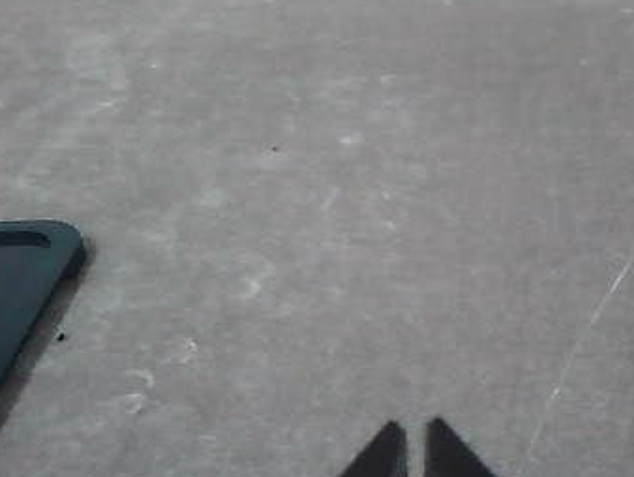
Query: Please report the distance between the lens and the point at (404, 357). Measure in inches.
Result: Depth: 12.0 inches.
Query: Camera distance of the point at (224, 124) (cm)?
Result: Looks like 48.4 centimetres.
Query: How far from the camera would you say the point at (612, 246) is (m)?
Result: Roughly 0.353 metres.
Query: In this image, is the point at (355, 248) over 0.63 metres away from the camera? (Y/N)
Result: N.
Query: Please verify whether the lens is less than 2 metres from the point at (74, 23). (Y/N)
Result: Y.
